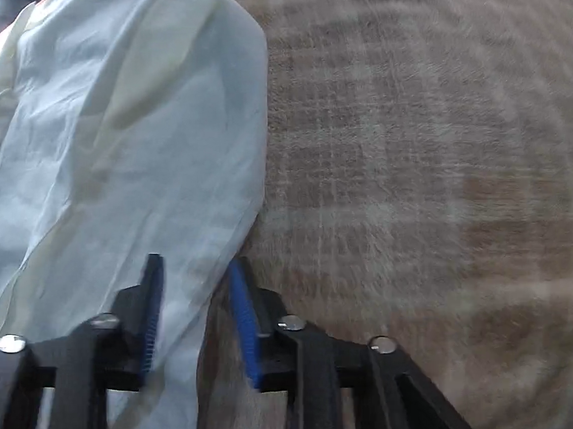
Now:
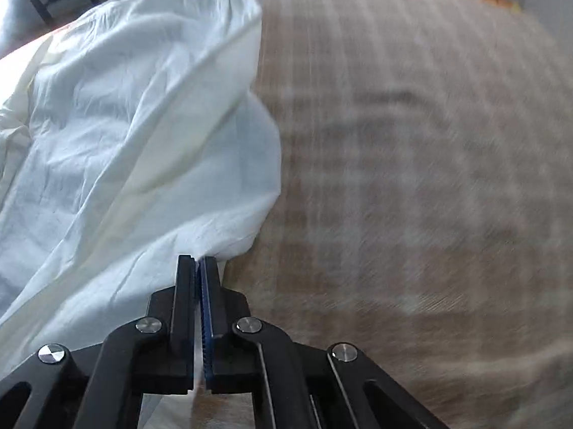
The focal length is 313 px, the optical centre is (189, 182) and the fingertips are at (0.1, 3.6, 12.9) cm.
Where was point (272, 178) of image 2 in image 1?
[258, 77]
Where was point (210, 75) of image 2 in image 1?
out of view
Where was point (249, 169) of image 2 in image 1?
[231, 72]
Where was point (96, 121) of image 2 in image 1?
[79, 67]
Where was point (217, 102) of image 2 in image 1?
[193, 12]
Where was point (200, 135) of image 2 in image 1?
[180, 50]
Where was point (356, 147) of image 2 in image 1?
[361, 43]
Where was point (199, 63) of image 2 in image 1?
out of view
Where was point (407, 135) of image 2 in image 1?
[417, 28]
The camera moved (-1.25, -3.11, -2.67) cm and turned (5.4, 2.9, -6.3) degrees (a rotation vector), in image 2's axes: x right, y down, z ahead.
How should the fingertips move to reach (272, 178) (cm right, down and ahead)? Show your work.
Match in image 1: (258, 77)
Lens distortion: too large to triangulate
Estimated depth ≈ 18.1 cm
Right of the camera = (x - centre x) * depth / focal length = (272 - 189) * 18.1 / 313 = 4.8 cm
Down from the camera = (y - centre y) * depth / focal length = (178 - 182) * 18.1 / 313 = -0.2 cm
From the fingertips = (right, down, depth) - fingertips = (4.8, -0.2, 18.1) - (0.1, 3.6, 12.9) = (4.7, -3.8, 5.2) cm
Is that point where the fingertips would close? no
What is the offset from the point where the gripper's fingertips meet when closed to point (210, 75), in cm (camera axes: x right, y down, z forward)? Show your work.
Match in image 1: out of view, so can't triangulate
Estimated depth ≈ 20.4 cm
Right of the camera ≈ 1.4 cm
Down from the camera ≈ -7.3 cm
From the fingertips = (right, down, depth) - fingertips = (1.4, -7.3, 20.4) - (0.1, 3.6, 12.9) = (1.3, -10.9, 7.5) cm
Is that point where the fingertips would close? no
